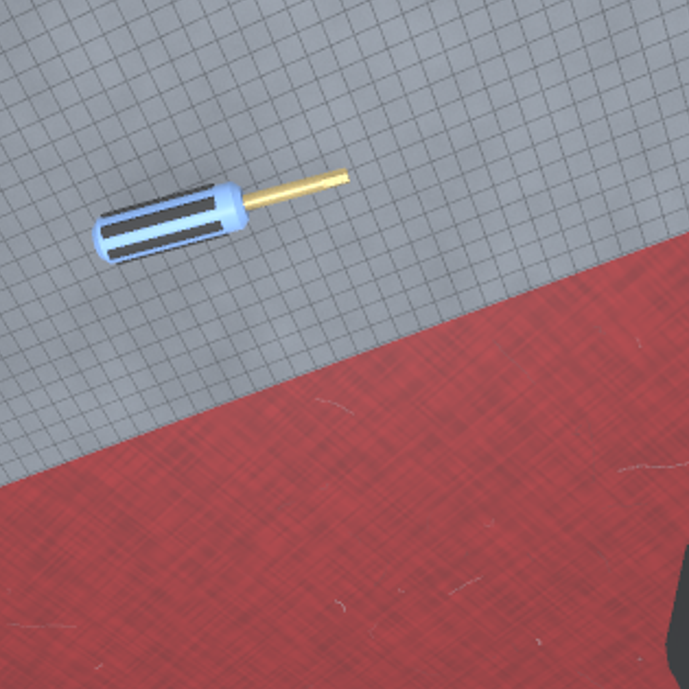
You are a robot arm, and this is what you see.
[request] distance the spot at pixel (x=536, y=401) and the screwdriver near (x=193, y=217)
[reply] 17.6 cm
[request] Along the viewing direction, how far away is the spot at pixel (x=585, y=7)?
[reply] 33.9 cm
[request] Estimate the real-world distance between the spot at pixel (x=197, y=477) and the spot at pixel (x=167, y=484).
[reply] 1.5 cm
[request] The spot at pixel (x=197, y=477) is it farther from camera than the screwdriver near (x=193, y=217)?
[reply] yep
